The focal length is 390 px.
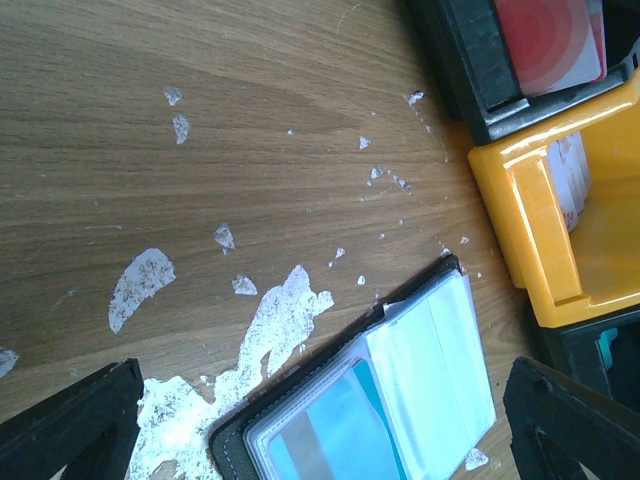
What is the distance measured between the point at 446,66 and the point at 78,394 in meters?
0.19

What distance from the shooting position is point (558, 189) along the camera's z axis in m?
0.27

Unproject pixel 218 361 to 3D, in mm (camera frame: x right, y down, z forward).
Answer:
(-35, 41, 137)

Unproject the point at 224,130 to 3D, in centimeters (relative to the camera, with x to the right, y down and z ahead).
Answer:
(-3.3, -4.0, 13.9)

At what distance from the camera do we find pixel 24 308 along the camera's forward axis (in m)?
0.10

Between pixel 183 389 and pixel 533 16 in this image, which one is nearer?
pixel 183 389

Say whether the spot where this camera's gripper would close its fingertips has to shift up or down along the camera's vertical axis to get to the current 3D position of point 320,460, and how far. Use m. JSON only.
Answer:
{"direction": "down", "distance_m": 0.047}

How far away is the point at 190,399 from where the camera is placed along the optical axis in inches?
5.13

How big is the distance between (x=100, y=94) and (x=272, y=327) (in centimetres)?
9.6

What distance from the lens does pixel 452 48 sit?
17.8cm

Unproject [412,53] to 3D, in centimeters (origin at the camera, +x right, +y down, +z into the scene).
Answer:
(4.9, -10.0, 20.5)

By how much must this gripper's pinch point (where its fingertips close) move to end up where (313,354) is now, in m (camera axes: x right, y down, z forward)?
(-0.003, 0.011, 0.067)

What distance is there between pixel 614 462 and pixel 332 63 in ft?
0.54

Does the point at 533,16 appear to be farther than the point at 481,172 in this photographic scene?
No

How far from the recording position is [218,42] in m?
0.14

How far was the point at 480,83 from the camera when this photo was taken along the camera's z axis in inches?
7.15

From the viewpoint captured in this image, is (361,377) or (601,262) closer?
(361,377)

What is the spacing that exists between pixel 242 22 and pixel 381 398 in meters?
0.16

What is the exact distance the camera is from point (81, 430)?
0.241ft

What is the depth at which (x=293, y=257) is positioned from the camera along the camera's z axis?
157 millimetres

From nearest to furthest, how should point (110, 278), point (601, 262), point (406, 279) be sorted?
1. point (110, 278)
2. point (406, 279)
3. point (601, 262)

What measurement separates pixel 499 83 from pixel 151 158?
0.510 feet

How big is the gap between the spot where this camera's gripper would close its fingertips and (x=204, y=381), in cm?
5.7

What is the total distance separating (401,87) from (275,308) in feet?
0.42

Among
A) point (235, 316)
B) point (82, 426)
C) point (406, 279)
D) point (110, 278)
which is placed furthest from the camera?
point (406, 279)

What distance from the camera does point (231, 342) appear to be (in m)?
0.14

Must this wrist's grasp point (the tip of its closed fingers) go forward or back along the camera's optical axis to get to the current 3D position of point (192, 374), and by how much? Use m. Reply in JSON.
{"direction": "forward", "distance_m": 0.036}
